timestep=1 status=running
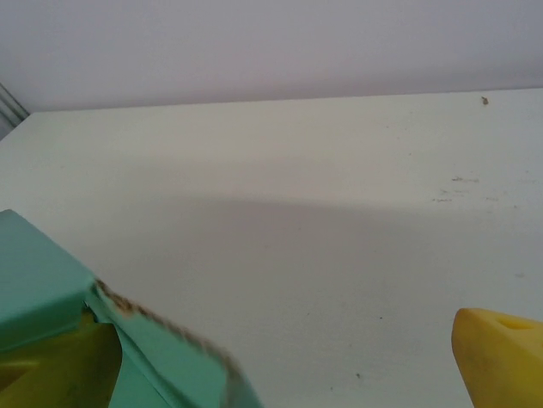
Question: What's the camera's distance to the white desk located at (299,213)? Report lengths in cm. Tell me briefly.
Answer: Looks like 32.5 cm.

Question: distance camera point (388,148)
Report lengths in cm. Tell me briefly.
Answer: Looks like 35.1 cm.

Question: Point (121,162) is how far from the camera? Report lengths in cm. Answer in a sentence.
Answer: The depth is 46.1 cm.

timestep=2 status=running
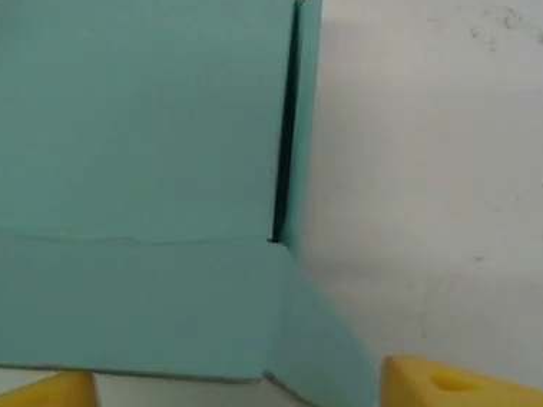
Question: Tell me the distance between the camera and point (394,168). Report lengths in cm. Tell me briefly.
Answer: About 19.4 cm.

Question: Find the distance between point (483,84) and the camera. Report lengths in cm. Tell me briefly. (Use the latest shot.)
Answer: About 21.1 cm from the camera.

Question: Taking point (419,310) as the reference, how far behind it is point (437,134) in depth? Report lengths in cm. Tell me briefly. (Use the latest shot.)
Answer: 3.2 cm behind.

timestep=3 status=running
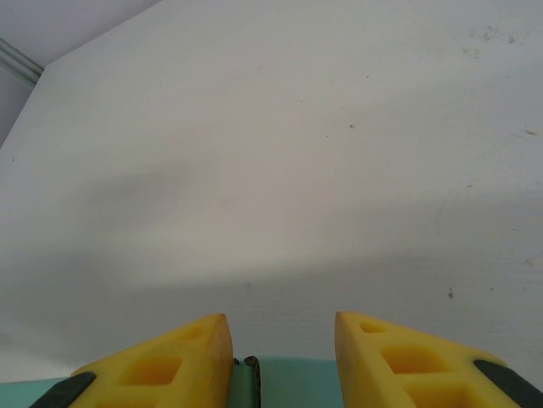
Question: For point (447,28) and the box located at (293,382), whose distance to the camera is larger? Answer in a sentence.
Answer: I think point (447,28).

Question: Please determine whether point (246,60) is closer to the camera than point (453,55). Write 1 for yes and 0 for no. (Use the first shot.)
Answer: 0

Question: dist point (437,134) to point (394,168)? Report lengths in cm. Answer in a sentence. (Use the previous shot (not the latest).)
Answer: It's about 2.1 cm.

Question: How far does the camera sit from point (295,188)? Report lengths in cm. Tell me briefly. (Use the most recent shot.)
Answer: 23.4 cm or so.

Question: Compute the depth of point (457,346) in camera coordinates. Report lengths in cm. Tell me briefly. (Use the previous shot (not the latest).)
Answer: About 16.2 cm from the camera.

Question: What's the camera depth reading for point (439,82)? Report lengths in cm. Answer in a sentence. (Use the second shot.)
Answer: Its depth is about 21.3 cm.

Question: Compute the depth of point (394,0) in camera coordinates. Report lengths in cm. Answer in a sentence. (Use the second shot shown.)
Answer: I'd say 23.7 cm.

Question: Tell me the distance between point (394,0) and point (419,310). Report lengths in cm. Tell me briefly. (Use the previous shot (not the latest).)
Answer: Around 13.5 cm.

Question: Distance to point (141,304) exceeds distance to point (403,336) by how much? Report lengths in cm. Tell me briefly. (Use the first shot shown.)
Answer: Close to 7.2 cm.

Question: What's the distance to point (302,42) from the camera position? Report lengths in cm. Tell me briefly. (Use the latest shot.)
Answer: About 30.0 cm.

